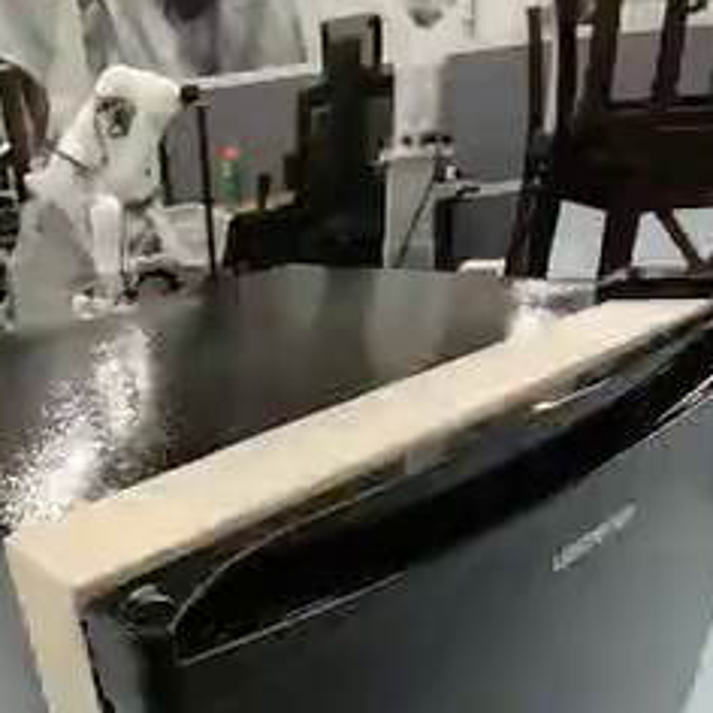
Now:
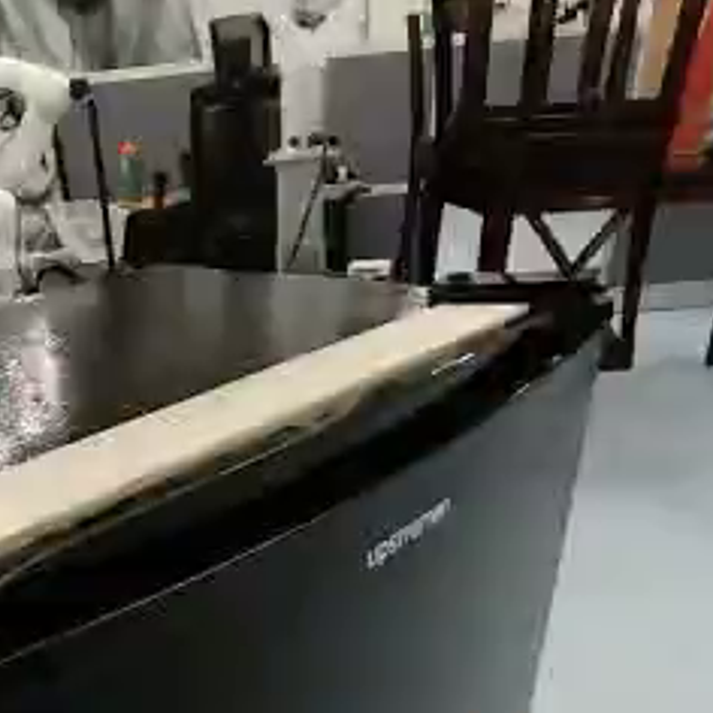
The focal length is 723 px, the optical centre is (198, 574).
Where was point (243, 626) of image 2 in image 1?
[434, 626]
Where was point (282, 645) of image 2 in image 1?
[466, 647]
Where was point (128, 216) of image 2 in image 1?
[231, 219]
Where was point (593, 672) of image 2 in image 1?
out of view
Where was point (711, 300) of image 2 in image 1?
out of view
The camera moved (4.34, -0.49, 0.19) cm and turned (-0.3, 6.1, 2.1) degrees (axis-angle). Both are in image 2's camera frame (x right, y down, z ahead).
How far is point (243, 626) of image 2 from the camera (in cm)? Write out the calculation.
In image 1: (434, 626)
Lens distortion: small
Corrected for the turn = (434, 626) rotated by (0.3, -6.1, -2.1) degrees = (353, 614)
Parallax in x = 353 − 243 = 110 px
Pixels from centre = 353 − 198 = 155 px
Depth = (focal length × move right − pixels from centre × move ahead) / parallax = (723 × 4.34 − 155 × 0.19) / 110 = (3137.82 − 29.45) / 110 = 3108.37 / 110 = 28.3 cm
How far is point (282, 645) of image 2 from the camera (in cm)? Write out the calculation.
In image 1: (466, 647)
Lens distortion: small
Corrected for the turn = (466, 647) rotated by (0.3, -6.1, -2.1) degrees = (384, 633)
Parallax in x = 384 − 282 = 102 px
Pixels from centre = 384 − 198 = 186 px
Depth = (focal length × move right − pixels from centre × move ahead) / parallax = (723 × 4.34 − 186 × 0.19) / 102 = (3137.82 − 35.34) / 102 = 3102.48 / 102 = 30.4 cm
